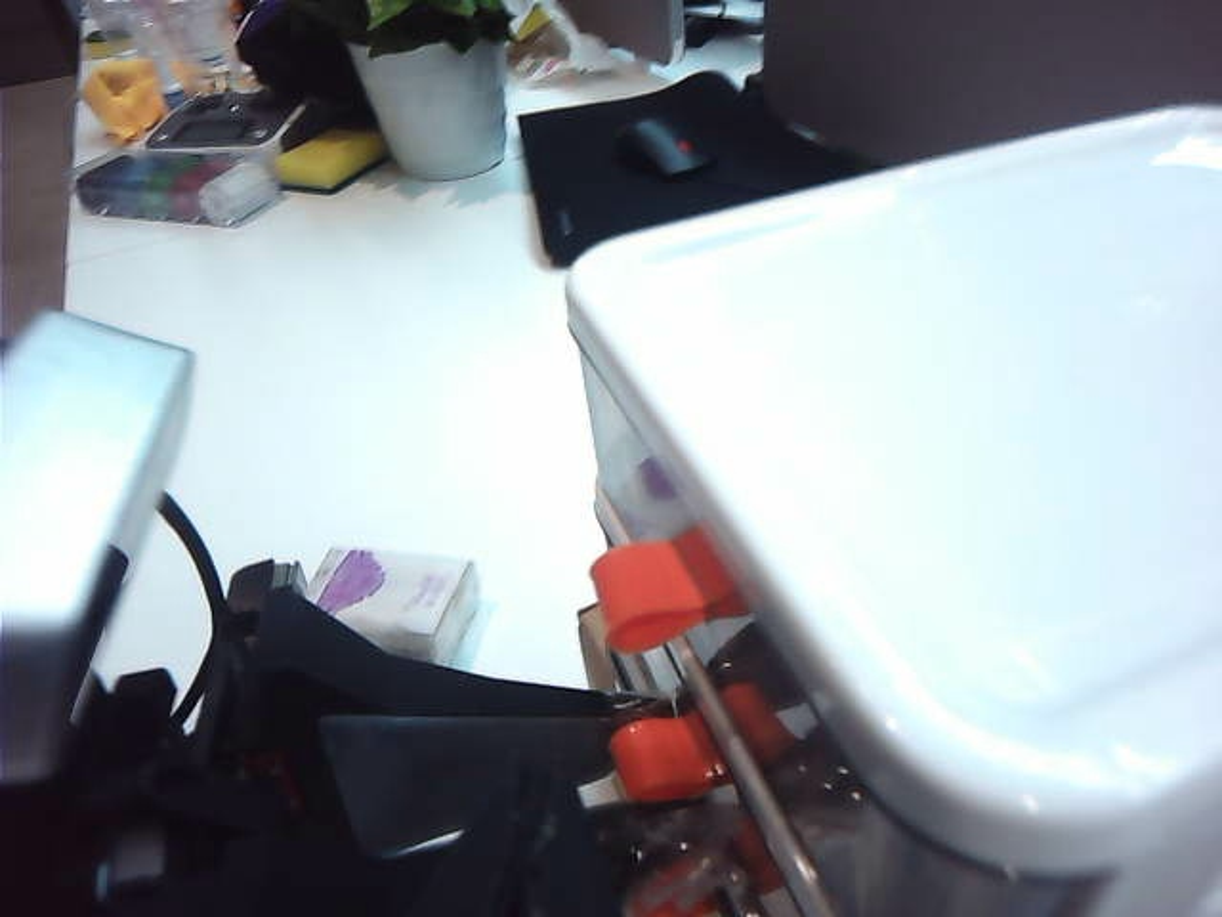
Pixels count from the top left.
For the plant pot, the width is 5.0 inches.
Looking at the plant pot and the white lid, the one further back is the plant pot.
The distance between the lens and the mouse is 31.3 inches.
The vector from the white lid at pixel [927, 386] to the plant pot at pixel [434, 96] has a length of 31.5 inches.
